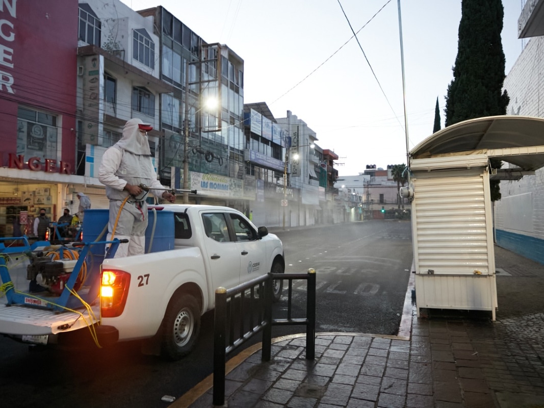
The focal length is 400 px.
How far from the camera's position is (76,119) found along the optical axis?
18.5 meters

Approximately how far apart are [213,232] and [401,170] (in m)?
74.5

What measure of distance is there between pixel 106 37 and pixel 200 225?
19.6m

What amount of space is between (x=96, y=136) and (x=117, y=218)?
15903mm

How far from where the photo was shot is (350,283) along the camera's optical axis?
9.67 metres

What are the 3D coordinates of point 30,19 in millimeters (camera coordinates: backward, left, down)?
(-16662, 10091, -7711)

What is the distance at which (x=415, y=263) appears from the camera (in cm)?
615

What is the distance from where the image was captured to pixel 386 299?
26.1 feet

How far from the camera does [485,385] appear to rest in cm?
375

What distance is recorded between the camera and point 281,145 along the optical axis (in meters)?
47.4

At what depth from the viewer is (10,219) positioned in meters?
17.8

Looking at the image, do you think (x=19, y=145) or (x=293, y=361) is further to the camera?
(x=19, y=145)

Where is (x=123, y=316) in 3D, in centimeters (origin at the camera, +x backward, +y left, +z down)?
(-369, 137, 104)

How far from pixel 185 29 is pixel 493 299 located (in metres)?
27.0

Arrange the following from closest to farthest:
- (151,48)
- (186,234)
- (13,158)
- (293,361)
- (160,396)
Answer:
1. (160,396)
2. (293,361)
3. (186,234)
4. (13,158)
5. (151,48)

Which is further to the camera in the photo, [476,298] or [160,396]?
[476,298]

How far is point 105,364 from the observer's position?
14.2 ft

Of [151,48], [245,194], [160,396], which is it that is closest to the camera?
[160,396]

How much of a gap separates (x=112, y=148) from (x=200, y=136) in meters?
24.3

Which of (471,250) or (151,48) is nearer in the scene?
(471,250)

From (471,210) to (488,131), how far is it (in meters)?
1.40

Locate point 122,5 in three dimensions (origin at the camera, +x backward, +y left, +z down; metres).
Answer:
(-21.83, 8.18, -10.84)

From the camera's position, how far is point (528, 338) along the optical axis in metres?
5.18
